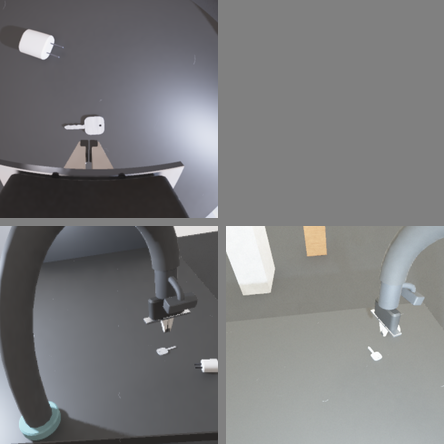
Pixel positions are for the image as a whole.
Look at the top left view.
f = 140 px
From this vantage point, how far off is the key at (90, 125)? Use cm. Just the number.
18.9
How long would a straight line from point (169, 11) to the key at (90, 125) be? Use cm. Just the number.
21.4
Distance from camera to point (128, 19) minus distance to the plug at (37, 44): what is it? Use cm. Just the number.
2.9
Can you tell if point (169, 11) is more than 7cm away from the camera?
yes
